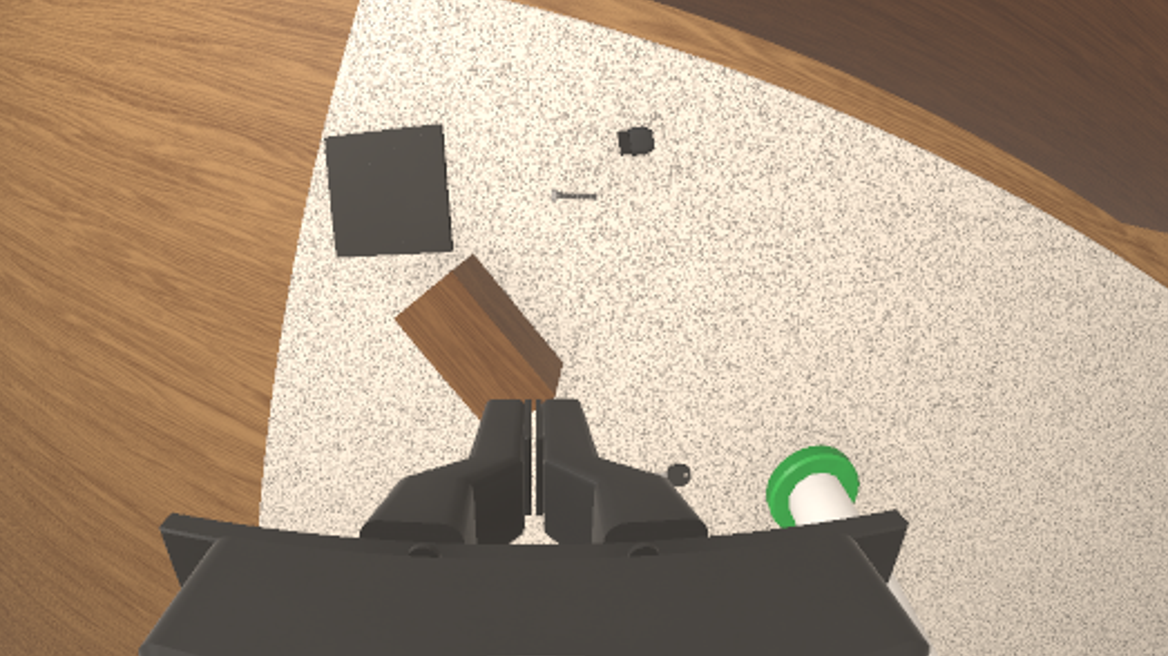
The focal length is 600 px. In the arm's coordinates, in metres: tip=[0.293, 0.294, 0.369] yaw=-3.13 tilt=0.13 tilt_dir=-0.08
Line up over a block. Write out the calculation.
Block: at (481, 340)
Going straight down, the gripper lands at: (588, 234)
Error right in the image ≈ -0.075 m
Error up in the image ≈ -0.069 m
Image right, in the arm's axes = (cos(yaw), sin(yaw)) = (cos(-3.13), sin(-3.13)) = (-1.000, -0.012)
Image up, in the arm's axes = (-sin(yaw), cos(yaw)) = (0.012, -1.000)
Move = error right · image right + error up · image up = -0.075 · (-1.000, -0.012) + (-0.069) · (0.012, -1.000) = (0.074, 0.070) m
New position = tip + move = (0.293, 0.294) + (0.074, 0.070) = (0.367, 0.364) m
Length of the move = √(0.074² + 0.070²) = 0.102 m
Already lined up (within 0.02 m)? 0.102 ≥ 0.02, so no
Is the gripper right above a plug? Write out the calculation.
Plug: at (635, 141)
Going straight down, the gripper lands at: (588, 234)
Error right in the image ≈ 0.037 m
Error up in the image ≈ 0.075 m
Image right, in the arm's axes = (cos(yaw), sin(yaw)) = (cos(-3.13), sin(-3.13)) = (-1.000, -0.012)
Image up, in the arm's axes = (-sin(yaw), cos(yaw)) = (0.012, -1.000)
Move = error right · image right + error up · image up = 0.037 · (-1.000, -0.012) + 0.075 · (0.012, -1.000) = (-0.036, -0.075) m
New position = tip + move = (0.293, 0.294) + (-0.036, -0.075) = (0.257, 0.219) m
Length of the move = √((-0.036)² + (-0.075)²) = 0.083 m
Lined up (within 0.02 m)? 0.083 ≥ 0.02, so no
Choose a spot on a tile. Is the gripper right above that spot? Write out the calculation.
Tile: at (389, 193)
Going straight down, the gripper lands at: (588, 234)
Error right in the image ≈ -0.166 m
Error up in the image ≈ 0.035 m
Image right, in the arm's axes = (cos(yaw), sin(yaw)) = (cos(-3.13), sin(-3.13)) = (-1.000, -0.012)
Image up, in the arm's axes = (-sin(yaw), cos(yaw)) = (0.012, -1.000)
Move = error right · image right + error up · image up = -0.166 · (-1.000, -0.012) + 0.035 · (0.012, -1.000) = (0.166, -0.033) m
New position = tip + move = (0.293, 0.294) + (0.166, -0.033) = (0.459, 0.261) m
Length of the move = √(0.166² + (-0.033)²) = 0.169 m
Lined up (within 0.02 m)? 0.169 ≥ 0.02, so no
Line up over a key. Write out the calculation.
Key: at (677, 474)
Going straight down, the gripper lands at: (588, 234)
Error right in the image ≈ 0.086 m
Error up in the image ≈ -0.217 m
Image right, in the arm's axes = (cos(yaw), sin(yaw)) = (cos(-3.13), sin(-3.13)) = (-1.000, -0.012)
Image up, in the arm's axes = (-sin(yaw), cos(yaw)) = (0.012, -1.000)
Move = error right · image right + error up · image up = 0.086 · (-1.000, -0.012) + (-0.217) · (0.012, -1.000) = (-0.089, 0.216) m
New position = tip + move = (0.293, 0.294) + (-0.089, 0.216) = (0.204, 0.510) m
Length of the move = √((-0.089)² + 0.216²) = 0.234 m
Already lined up (within 0.02 m)? 0.234 ≥ 0.02, so no
